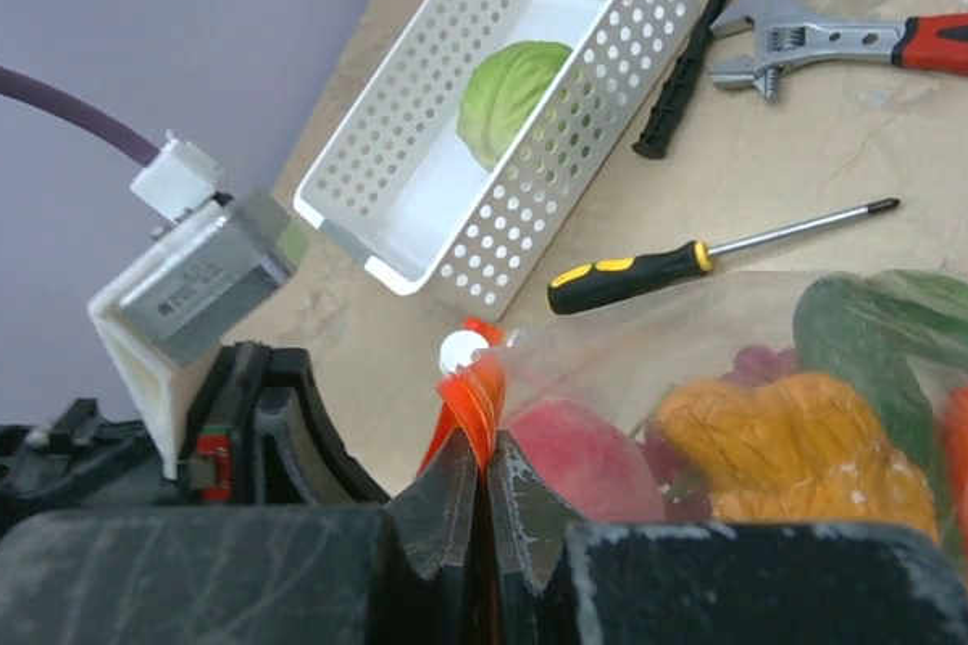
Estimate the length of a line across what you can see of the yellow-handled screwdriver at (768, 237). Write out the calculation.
True span: about 19.6 cm
Edge pixels: (549, 297), (899, 202)
Apparent span = sqrt((899 - 549)^2 + (297 - 202)^2) = 363 px
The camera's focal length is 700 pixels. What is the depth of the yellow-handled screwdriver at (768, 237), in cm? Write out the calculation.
Depth = focal length * true span / apparent span = 700 * 19.6 / 363 = 37.8 cm
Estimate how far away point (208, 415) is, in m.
0.195
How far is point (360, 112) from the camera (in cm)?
58.2
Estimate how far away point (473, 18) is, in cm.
60.7
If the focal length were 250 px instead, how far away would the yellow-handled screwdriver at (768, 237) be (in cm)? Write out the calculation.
Depth = focal length * true span / apparent span = 250 * 19.6 / 363 = 13.5 cm
